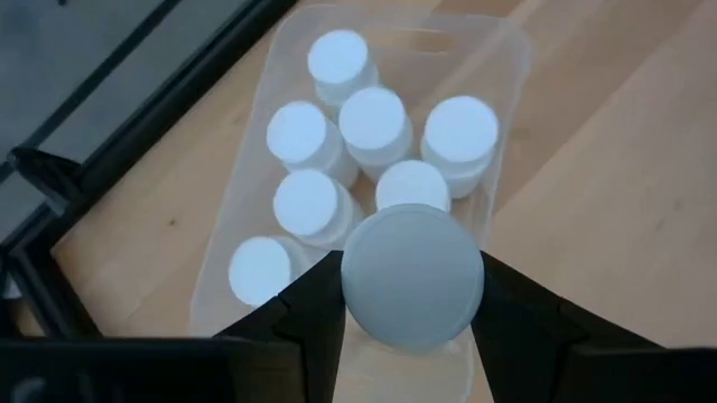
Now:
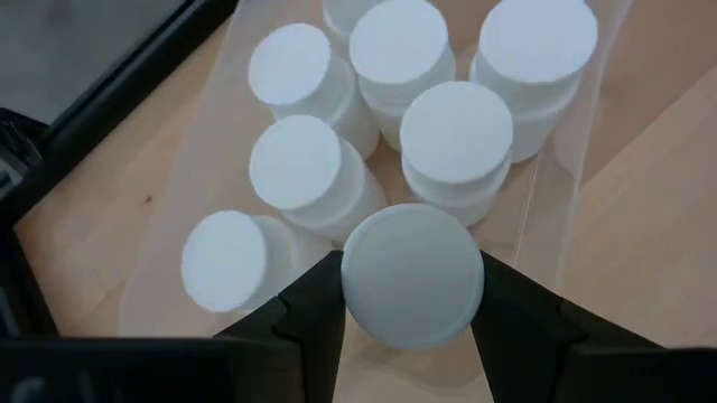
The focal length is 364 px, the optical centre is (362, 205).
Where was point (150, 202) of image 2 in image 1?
[174, 224]
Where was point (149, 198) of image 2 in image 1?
[173, 221]
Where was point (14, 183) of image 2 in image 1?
[57, 214]
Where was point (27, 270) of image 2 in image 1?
[67, 286]
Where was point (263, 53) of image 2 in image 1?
[277, 123]
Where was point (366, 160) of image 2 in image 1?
[350, 190]
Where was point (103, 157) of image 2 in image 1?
[127, 188]
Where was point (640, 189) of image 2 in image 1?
[543, 206]
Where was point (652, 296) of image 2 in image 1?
[550, 280]
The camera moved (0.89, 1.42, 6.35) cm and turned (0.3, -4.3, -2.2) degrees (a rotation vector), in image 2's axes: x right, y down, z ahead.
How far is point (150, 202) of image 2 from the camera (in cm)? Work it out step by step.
Same point in image 1: (174, 224)
Lens distortion: small
Without the rotation = (174, 224) rotated by (-0.3, 4.3, 2.2) degrees = (207, 219)
Parallax in x = 207 - 150 = 57 px
Pixels from centre = 207 - 362 = -155 px
Depth = (focal length * move right - pixels from centre * move ahead) / parallax = (364 * 0.89 - (-155) * 6.35) / 57 = (323.96 - (-984.25)) / 57 = 1308.21 / 57 = 23.0 cm
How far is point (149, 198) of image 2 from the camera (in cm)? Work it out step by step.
Same point in image 1: (173, 221)
Lens distortion: small
Without the rotation = (173, 221) rotated by (-0.3, 4.3, 2.2) degrees = (206, 216)
Parallax in x = 206 - 149 = 57 px
Pixels from centre = 206 - 362 = -156 px
Depth = (focal length * move right - pixels from centre * move ahead) / parallax = (364 * 0.89 - (-156) * 6.35) / 57 = (323.96 - (-990.6)) / 57 = 1314.56 / 57 = 23.1 cm
